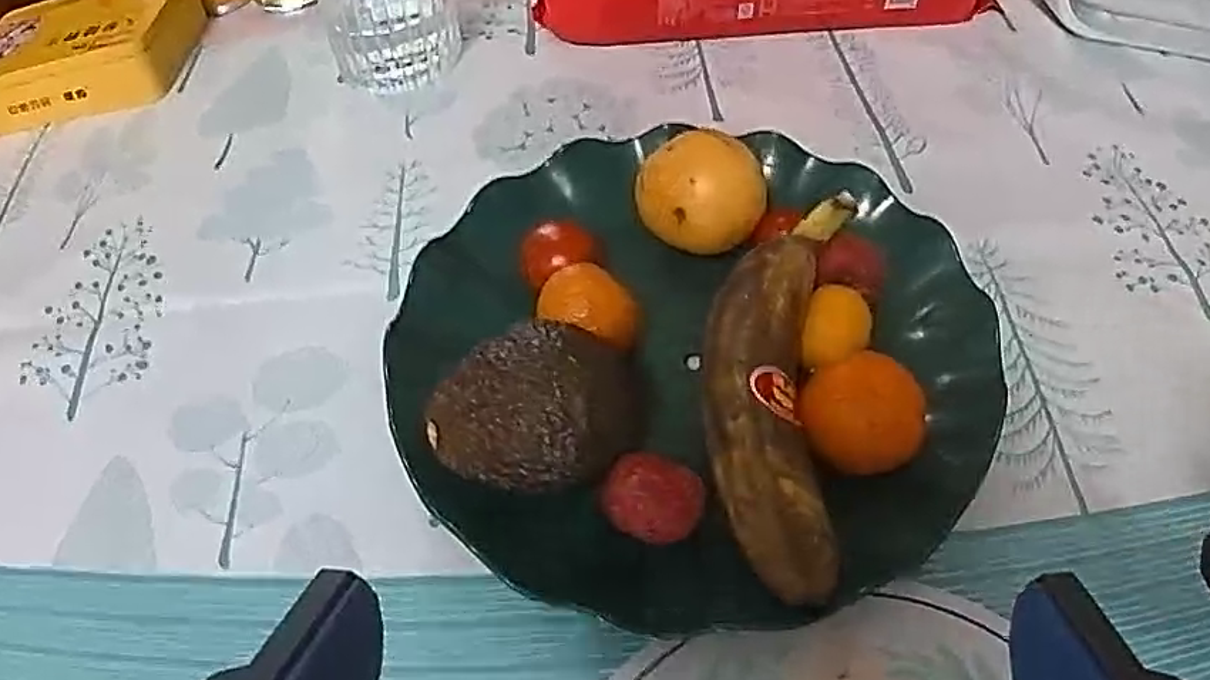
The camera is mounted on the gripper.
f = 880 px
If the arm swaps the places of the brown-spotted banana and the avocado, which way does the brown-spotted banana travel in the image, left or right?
Left.
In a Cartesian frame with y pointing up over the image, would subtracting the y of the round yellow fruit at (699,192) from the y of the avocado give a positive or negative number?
Negative.
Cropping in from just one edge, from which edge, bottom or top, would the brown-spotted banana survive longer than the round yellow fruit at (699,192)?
Top.
